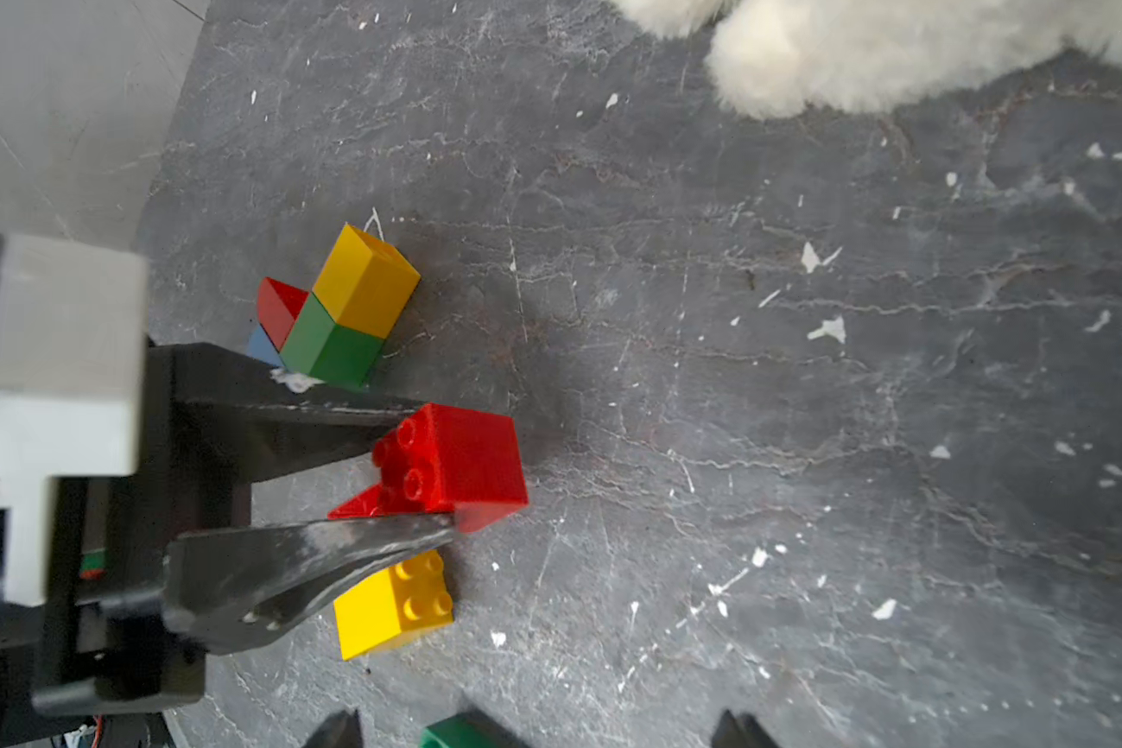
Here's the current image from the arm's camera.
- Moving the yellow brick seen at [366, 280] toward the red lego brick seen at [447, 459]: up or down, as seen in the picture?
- Down.
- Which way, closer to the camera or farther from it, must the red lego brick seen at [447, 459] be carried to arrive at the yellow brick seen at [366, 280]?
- Farther.
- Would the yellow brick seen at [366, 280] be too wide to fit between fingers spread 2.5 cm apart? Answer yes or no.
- Yes.
